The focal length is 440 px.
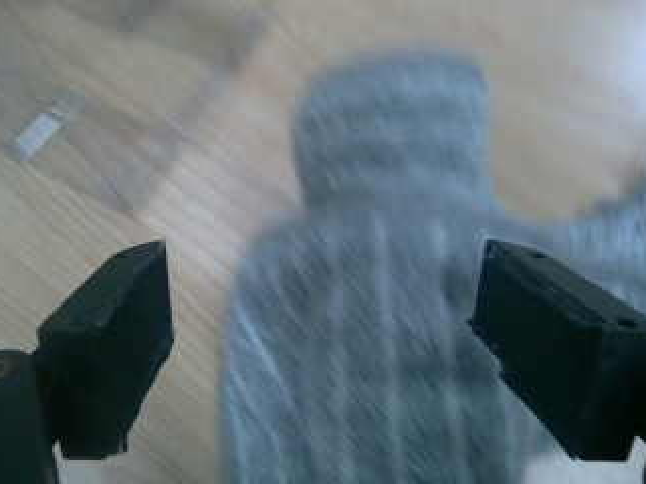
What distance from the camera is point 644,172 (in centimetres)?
21.1

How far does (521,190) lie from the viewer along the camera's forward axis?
0.208 metres

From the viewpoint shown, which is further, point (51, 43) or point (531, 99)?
point (51, 43)

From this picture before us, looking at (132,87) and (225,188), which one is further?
(132,87)

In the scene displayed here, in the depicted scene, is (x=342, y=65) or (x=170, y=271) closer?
(x=170, y=271)

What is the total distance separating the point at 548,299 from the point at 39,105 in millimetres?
263

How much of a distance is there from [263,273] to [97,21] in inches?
7.72

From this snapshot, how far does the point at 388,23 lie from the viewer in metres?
0.249

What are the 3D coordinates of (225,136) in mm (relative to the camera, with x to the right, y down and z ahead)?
(-50, -54, 221)

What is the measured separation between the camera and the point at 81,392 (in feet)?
0.206

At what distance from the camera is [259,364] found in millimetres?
177

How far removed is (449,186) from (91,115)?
0.189m

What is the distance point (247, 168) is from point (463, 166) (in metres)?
0.102

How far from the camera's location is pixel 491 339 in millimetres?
96

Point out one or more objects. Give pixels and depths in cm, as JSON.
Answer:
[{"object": "grey knitted sock", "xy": [384, 303], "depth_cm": 18.0}]

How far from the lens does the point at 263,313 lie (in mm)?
186

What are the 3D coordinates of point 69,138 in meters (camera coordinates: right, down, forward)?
(-0.135, -0.056, 0.222)

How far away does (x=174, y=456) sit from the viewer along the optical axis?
0.164 m
